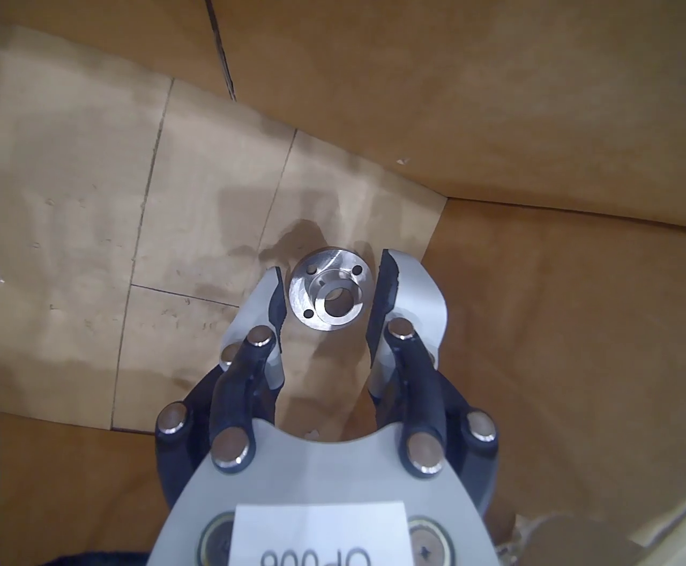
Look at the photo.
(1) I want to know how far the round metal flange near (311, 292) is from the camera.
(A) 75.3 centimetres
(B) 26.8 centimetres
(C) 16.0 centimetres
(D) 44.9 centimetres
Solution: C
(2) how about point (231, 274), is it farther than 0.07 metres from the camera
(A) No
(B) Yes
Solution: B
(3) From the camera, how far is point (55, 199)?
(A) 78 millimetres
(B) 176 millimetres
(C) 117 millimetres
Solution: C
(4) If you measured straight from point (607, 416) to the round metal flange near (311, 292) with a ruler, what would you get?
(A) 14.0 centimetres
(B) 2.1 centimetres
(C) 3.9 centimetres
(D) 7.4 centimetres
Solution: A
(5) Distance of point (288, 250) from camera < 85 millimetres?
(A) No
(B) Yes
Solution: A
